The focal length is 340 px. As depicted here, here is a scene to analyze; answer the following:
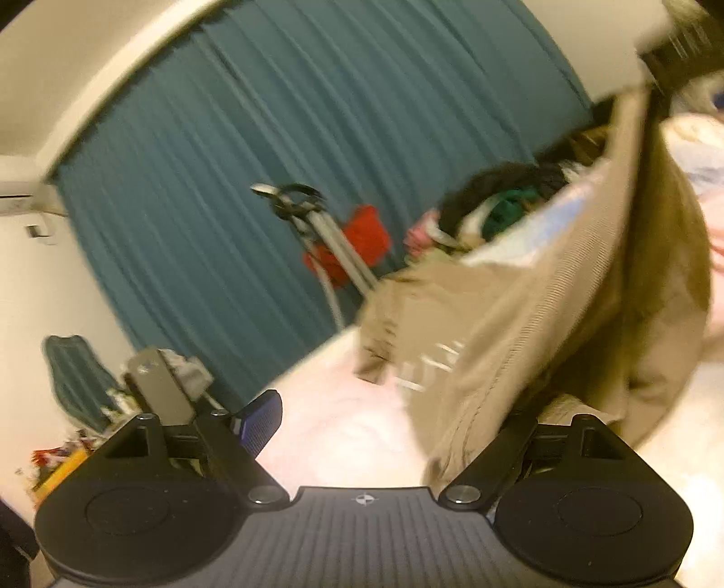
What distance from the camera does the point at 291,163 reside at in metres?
1.473

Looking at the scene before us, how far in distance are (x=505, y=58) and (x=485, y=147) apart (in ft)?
1.901

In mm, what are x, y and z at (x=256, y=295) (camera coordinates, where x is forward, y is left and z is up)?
(1654, 582, 74)

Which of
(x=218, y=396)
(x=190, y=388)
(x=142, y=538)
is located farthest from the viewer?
(x=218, y=396)

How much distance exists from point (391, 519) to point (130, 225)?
2.114 m

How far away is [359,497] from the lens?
58 mm

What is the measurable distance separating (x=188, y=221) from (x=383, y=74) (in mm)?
1270

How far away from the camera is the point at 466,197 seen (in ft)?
3.850

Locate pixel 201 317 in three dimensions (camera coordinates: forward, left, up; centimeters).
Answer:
(167.4, 92.3, -4.0)

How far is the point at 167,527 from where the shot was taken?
41 mm

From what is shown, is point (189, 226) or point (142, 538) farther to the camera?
point (189, 226)

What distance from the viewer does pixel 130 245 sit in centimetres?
157.1

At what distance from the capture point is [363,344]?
0.526 m

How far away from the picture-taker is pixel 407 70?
1370 millimetres

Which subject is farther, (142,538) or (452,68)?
(452,68)

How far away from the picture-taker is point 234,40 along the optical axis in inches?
50.86

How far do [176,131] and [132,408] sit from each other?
147.6 cm

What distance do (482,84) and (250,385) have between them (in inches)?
80.77

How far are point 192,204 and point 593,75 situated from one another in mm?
2314

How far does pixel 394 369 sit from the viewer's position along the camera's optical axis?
42.9 cm

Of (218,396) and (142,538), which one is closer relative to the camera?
(142,538)

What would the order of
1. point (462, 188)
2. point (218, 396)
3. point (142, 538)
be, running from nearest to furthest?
point (142, 538)
point (462, 188)
point (218, 396)

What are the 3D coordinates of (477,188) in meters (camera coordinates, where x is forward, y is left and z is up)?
(1.162, -0.403, 0.457)
